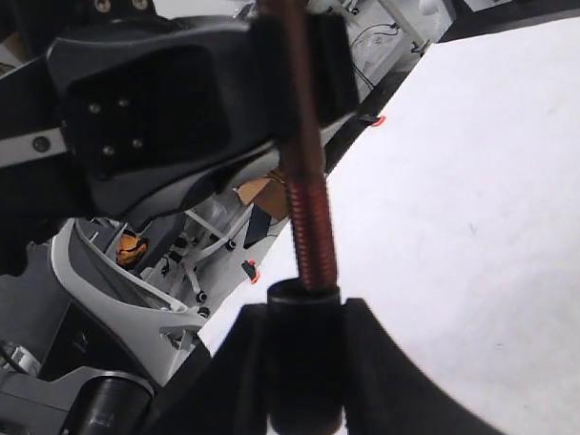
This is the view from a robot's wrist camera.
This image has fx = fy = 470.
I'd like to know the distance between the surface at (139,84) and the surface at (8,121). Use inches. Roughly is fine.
2
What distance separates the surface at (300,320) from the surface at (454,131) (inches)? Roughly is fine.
20
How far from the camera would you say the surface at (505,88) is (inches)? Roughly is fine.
21
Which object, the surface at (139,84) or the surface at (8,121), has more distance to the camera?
surface at (8,121)
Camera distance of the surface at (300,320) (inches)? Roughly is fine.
4
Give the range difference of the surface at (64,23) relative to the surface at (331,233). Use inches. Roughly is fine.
3
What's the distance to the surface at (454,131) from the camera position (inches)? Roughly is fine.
22
